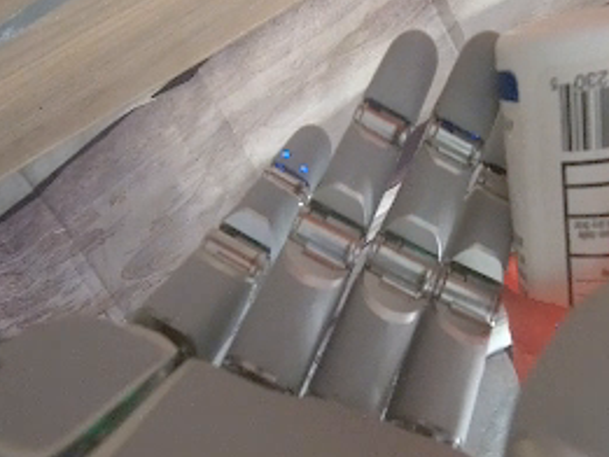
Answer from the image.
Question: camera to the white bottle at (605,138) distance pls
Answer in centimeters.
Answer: 8.9 cm

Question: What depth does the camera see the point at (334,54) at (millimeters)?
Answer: 535 mm

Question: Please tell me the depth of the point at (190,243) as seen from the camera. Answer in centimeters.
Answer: 59.4 cm

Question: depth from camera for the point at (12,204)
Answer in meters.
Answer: 0.633 m

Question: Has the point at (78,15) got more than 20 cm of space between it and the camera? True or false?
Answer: true

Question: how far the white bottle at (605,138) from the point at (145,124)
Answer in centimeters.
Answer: 54.1 cm

